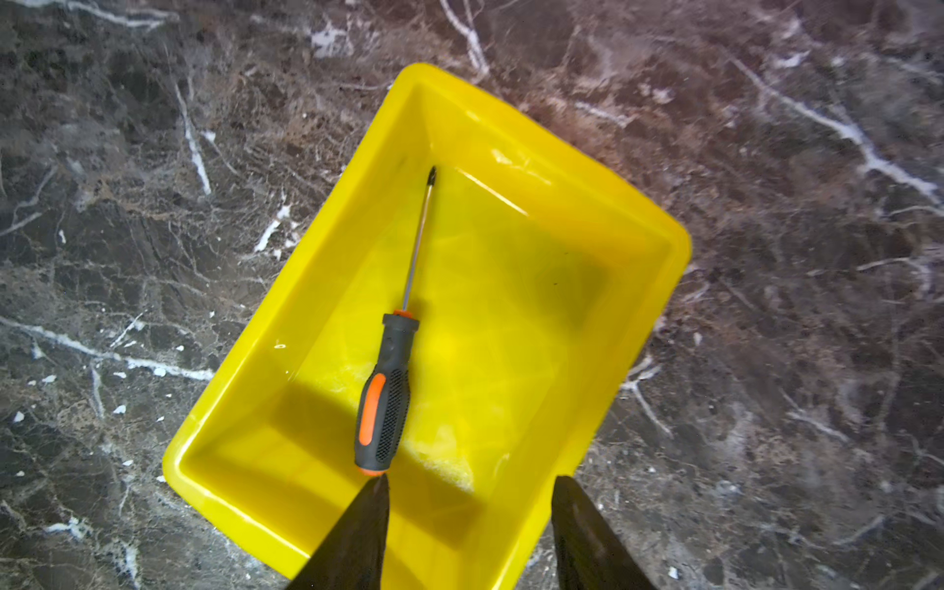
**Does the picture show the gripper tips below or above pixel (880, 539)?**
The gripper tips appear above pixel (880, 539) in the picture.

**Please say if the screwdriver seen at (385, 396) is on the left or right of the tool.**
Left!

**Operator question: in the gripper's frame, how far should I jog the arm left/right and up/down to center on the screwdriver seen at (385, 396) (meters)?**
Move the gripper 0.050 m left and 0.057 m down.

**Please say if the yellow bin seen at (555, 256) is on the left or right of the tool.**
Right!

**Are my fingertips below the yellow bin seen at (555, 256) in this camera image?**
Yes.

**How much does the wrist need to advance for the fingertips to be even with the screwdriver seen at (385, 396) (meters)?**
Around 0.100 m to go.

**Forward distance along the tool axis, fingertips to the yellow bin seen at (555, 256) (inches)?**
About 6.7 in, forward only.

